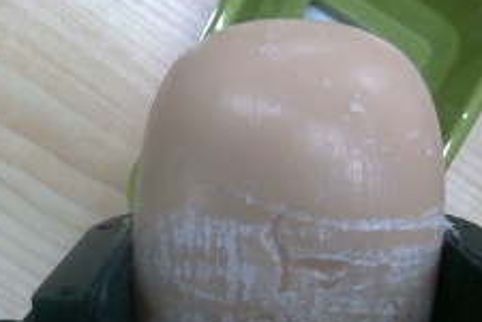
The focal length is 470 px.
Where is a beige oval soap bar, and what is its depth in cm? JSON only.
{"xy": [290, 222], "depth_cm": 6.9}
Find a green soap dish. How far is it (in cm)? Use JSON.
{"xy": [442, 13], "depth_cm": 16.1}
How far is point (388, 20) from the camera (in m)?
0.171
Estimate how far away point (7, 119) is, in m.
0.175
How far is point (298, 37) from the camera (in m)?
0.070
